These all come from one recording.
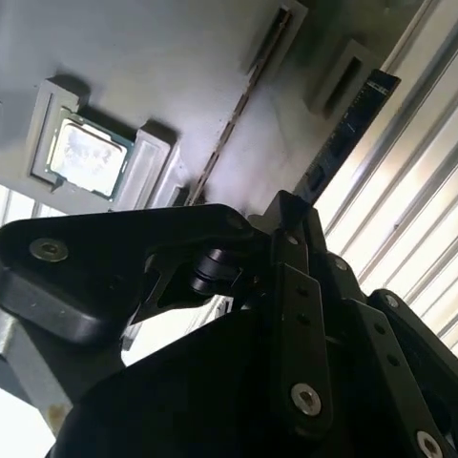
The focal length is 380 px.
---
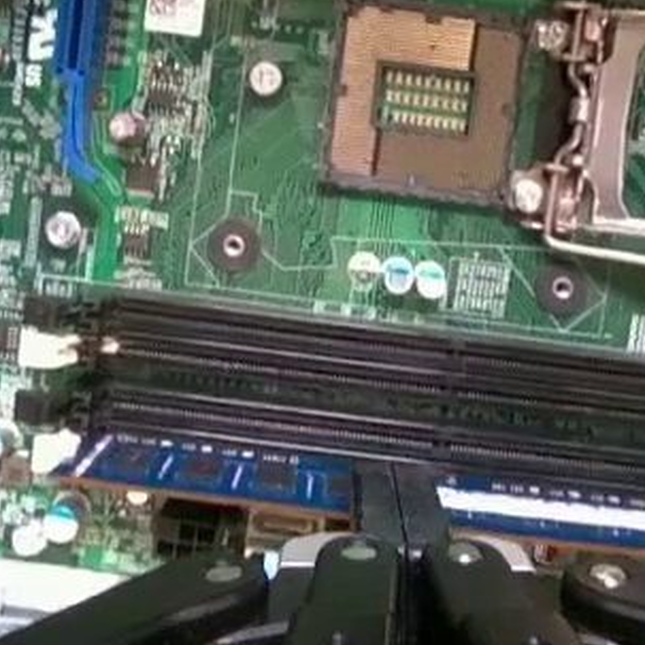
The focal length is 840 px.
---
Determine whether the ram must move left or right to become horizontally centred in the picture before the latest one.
Left
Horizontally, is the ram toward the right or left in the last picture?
Left
